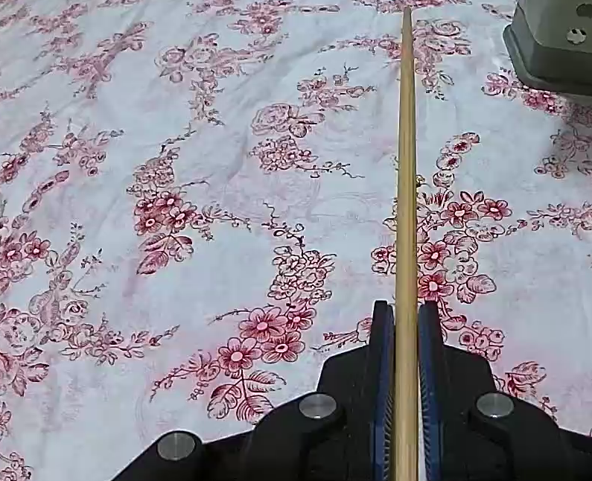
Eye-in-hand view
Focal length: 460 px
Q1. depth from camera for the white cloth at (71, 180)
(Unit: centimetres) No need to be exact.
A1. 18 centimetres

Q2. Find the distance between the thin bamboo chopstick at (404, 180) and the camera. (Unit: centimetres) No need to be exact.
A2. 15 centimetres

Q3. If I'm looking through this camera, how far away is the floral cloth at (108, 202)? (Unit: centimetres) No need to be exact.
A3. 17 centimetres

